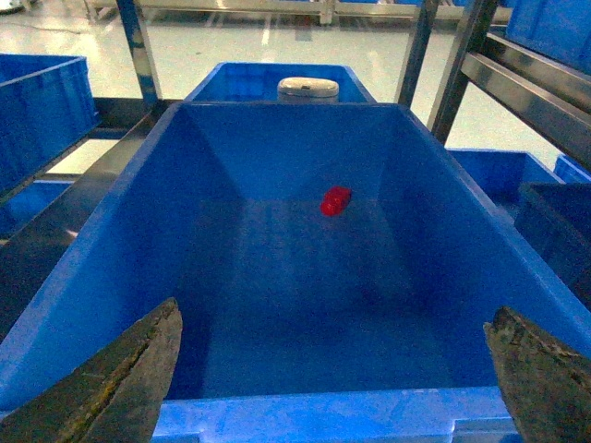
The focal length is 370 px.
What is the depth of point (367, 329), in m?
0.44
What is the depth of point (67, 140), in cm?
86.1
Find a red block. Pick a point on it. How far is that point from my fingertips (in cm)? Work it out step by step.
Where the fingertips would meet: at (335, 313), depth ≈ 10.1 cm
Red block: at (335, 199), depth ≈ 61.7 cm
Forward = object depth - fingertip depth = 61.7 - 10.1 = 51.6 cm
Right of the fingertips ≈ 4.7 cm
Down from the fingertips ≈ -7.2 cm
Total distance = sqrt(forward^2 + right^2 + down^2) = sqrt(51.6^2 + 4.7^2 + (-7.2)^2) = 52.3 cm
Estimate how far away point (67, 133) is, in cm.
85.9
